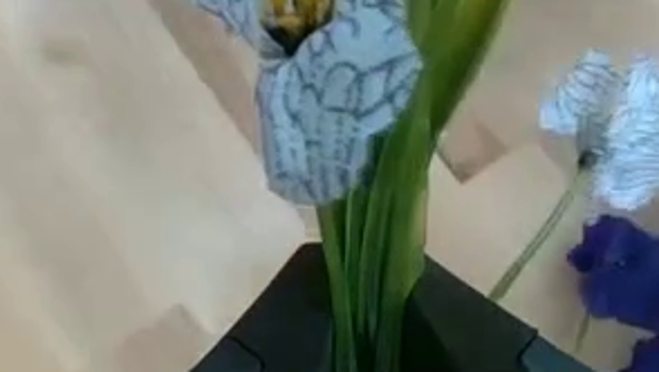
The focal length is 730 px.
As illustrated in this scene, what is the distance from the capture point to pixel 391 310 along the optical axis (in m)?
0.091

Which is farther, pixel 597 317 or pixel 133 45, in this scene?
pixel 133 45

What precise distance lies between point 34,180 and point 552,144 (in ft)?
0.517

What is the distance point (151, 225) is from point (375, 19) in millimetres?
157

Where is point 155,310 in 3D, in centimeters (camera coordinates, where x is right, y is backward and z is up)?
(-5.3, -21.9, -3.7)

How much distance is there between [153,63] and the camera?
0.223m

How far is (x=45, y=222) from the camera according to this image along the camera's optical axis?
0.734 feet

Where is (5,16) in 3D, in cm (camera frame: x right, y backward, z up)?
(-10.5, -22.9, 5.5)

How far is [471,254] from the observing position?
0.211 metres

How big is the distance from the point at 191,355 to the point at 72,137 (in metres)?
0.077

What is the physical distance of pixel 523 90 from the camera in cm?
21.2

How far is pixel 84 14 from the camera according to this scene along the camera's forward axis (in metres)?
0.226

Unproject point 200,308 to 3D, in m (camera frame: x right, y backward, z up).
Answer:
(-0.039, -0.218, -0.036)

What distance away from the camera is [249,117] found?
0.720 feet

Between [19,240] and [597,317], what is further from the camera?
[19,240]

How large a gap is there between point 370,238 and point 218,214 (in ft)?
0.447

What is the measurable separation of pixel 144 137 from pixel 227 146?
26 mm

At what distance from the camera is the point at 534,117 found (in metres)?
0.211

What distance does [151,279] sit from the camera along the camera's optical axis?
0.220 m

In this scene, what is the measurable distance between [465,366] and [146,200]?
167mm
